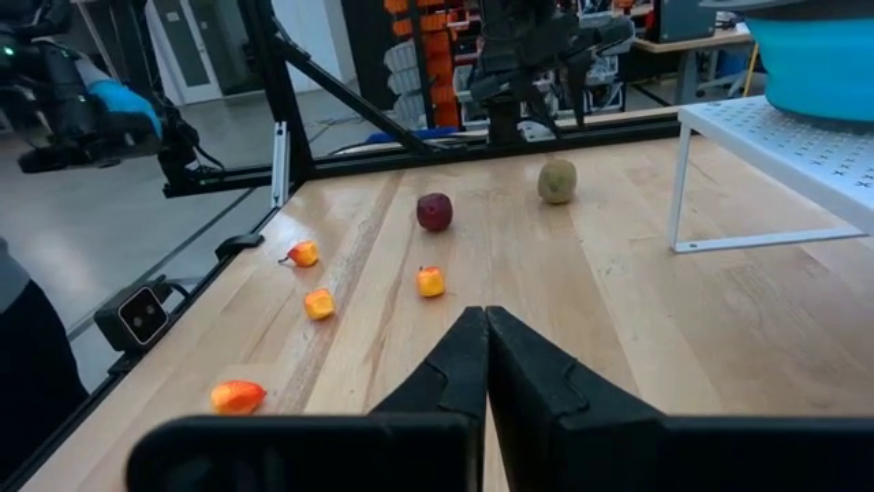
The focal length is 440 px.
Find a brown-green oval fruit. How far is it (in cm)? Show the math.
Position in the image: (556, 182)
Opposite edges: (557, 160), (557, 202)
Apparent span = 202 - 160 = 42 px
Real span: about 5.2 cm
Depth = focal length * real span / apparent span = 440 * 5.2 / 42 = 54.5 cm
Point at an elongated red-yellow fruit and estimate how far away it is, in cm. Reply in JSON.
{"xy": [238, 395], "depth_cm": 31.6}
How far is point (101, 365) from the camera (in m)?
1.82
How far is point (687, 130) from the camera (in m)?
0.37
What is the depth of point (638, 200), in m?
0.53
